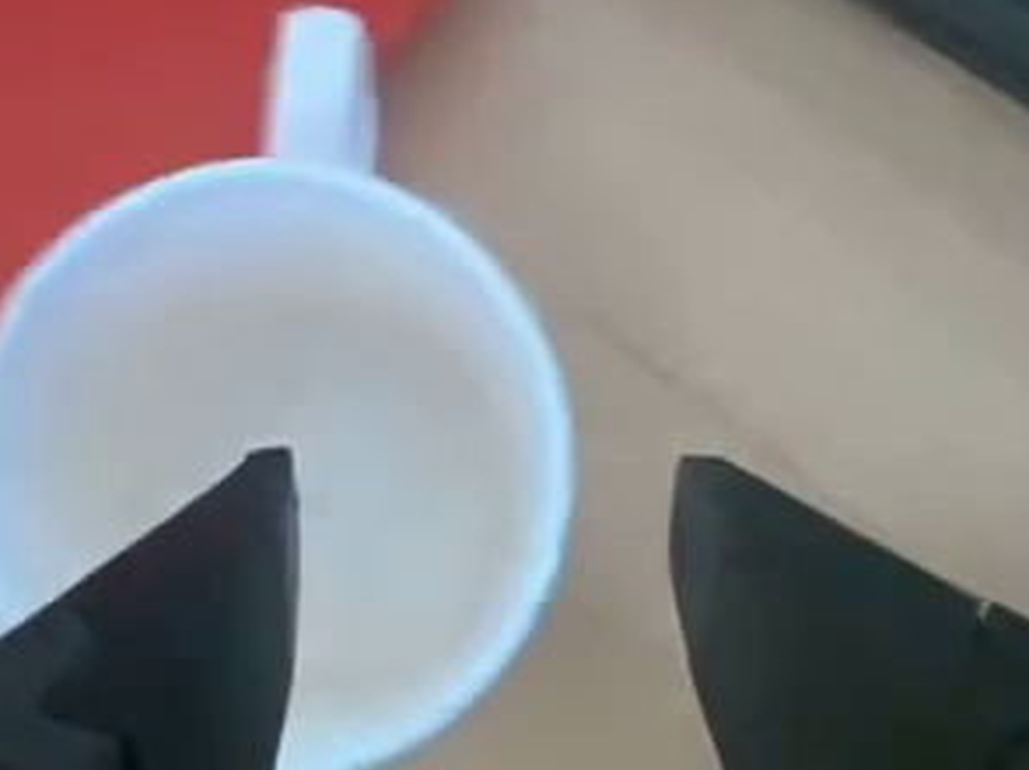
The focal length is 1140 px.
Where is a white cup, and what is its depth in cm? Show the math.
Location: (260, 306)
Edges: (73, 229), (501, 671)
Span in the image = sqrt((501 - 73)**2 + (671 - 229)**2) = 615 px
Physical span ~ 8.6 cm
Distance = focal length * physical span / span in the image = 1140 * 8.6 / 615 = 15.9 cm
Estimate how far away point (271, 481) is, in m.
0.099
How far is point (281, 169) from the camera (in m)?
0.164
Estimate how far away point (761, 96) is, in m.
0.261
